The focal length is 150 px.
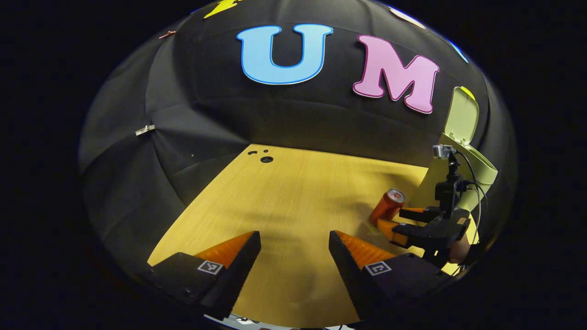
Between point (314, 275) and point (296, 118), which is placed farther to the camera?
point (296, 118)

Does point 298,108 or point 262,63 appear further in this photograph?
point 298,108

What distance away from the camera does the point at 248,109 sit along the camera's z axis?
52.0 cm

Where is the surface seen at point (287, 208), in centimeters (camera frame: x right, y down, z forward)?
(-2.0, 12.4, 39.7)

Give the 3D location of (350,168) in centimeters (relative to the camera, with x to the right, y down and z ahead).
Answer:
(23.4, -0.4, 58.0)

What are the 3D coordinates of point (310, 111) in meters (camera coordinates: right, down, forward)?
(0.060, -0.243, 0.498)

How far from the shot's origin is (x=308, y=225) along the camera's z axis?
348 mm

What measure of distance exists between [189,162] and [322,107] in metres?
0.667

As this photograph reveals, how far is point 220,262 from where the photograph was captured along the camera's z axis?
80 mm

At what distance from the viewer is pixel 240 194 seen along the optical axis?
1.420ft

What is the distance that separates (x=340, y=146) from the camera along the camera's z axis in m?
0.589

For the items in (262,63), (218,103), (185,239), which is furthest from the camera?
(218,103)

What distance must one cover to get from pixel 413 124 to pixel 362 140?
0.809 feet

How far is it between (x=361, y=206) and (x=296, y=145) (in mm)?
390

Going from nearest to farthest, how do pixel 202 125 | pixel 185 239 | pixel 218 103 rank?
pixel 185 239, pixel 218 103, pixel 202 125

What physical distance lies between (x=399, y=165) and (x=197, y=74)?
41.83 inches

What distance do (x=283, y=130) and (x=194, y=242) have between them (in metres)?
0.549

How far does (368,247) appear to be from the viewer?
0.335ft

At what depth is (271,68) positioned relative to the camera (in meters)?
0.378

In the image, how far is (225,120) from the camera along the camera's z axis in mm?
561

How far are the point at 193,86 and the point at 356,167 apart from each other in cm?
82.1

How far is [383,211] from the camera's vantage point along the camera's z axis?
304 millimetres
